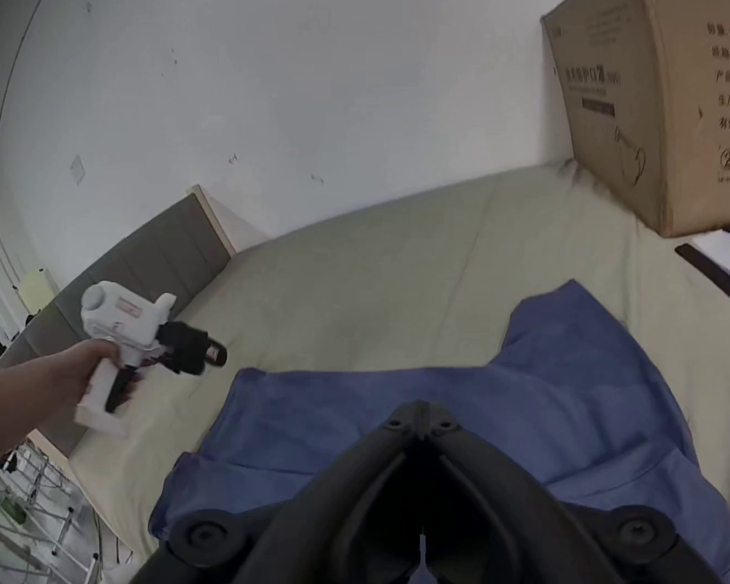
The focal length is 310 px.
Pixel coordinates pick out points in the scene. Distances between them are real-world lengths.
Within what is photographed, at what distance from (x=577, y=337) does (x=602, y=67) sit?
0.581 metres

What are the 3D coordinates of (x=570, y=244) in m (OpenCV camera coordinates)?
(0.371, -0.084, 0.479)

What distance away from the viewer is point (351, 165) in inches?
42.73

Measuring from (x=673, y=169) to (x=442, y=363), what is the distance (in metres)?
0.496

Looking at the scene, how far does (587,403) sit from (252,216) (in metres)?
1.381

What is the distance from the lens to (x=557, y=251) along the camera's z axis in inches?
18.90

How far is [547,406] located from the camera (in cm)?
27.8

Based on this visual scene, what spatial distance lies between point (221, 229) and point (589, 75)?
5.042ft

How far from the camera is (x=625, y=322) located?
304mm

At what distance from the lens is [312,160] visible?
1112mm

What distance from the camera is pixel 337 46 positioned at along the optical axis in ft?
2.739

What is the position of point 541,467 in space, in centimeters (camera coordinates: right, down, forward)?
(15.8, 17.1, 23.3)

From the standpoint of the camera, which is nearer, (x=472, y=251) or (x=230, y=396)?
(x=230, y=396)

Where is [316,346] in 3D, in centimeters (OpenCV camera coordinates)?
(-8.8, 9.6, 55.1)

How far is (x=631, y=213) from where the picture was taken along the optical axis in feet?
1.522

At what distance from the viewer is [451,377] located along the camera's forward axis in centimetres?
36.5

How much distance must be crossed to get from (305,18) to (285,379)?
1.108 m

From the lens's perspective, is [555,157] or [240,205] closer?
[555,157]

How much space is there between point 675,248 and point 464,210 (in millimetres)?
524

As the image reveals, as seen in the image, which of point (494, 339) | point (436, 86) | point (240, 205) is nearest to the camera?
point (494, 339)

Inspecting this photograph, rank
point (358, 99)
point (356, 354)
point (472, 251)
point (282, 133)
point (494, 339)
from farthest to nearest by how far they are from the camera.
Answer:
point (282, 133)
point (358, 99)
point (472, 251)
point (356, 354)
point (494, 339)

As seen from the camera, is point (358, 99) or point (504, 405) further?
point (358, 99)

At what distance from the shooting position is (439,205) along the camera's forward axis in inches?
34.24
